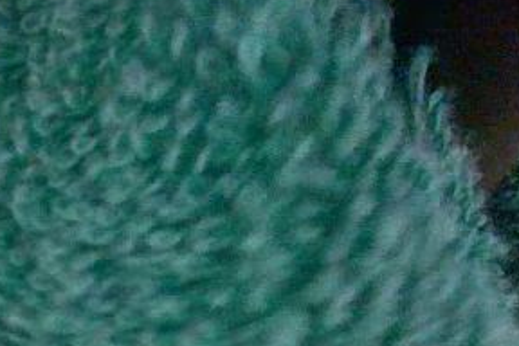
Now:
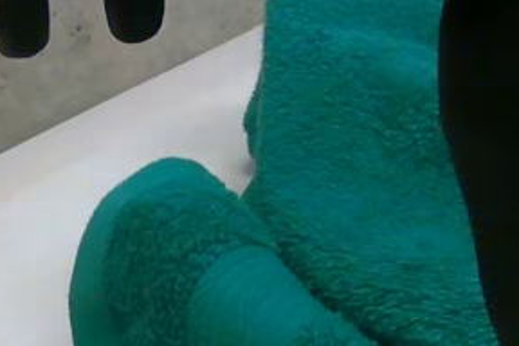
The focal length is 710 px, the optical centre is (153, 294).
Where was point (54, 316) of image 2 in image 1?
out of view
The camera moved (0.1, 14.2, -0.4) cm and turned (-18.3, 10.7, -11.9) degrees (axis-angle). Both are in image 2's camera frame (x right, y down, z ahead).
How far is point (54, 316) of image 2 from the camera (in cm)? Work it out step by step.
In image 1: out of view, so can't triangulate
Depth ≈ 32.4 cm
